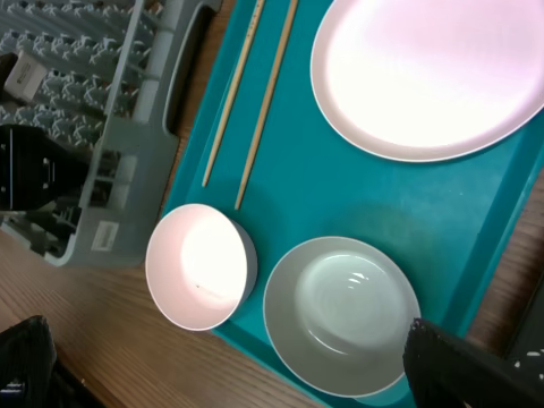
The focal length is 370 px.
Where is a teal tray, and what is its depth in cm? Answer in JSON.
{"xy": [435, 211], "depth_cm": 29.5}
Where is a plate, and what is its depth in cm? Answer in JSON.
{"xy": [438, 71], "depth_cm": 30.3}
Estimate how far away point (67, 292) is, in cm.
51.7
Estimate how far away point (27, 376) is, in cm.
8.4
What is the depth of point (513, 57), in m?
0.277
